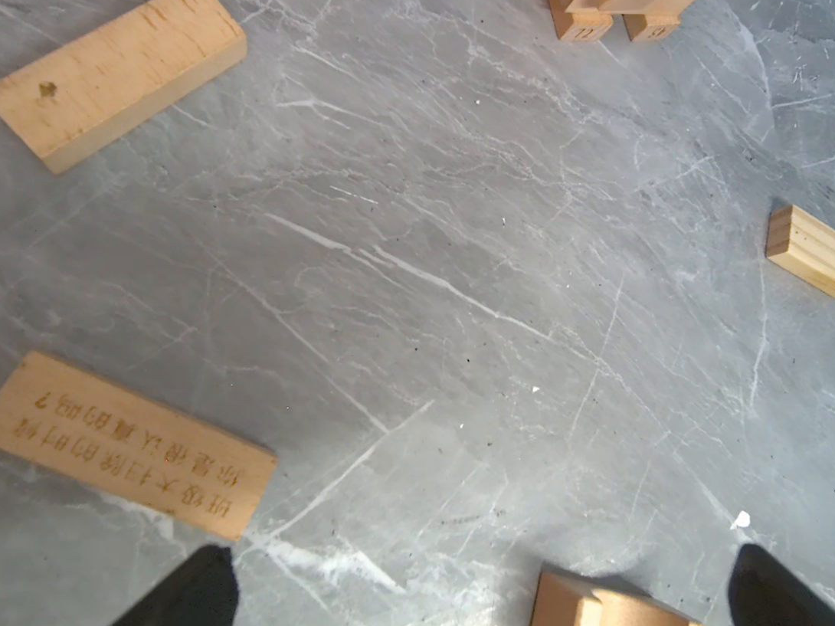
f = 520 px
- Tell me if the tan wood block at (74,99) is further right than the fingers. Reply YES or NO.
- NO.
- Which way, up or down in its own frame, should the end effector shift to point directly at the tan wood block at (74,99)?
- Up.
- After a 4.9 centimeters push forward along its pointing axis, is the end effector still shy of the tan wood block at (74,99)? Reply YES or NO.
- YES.
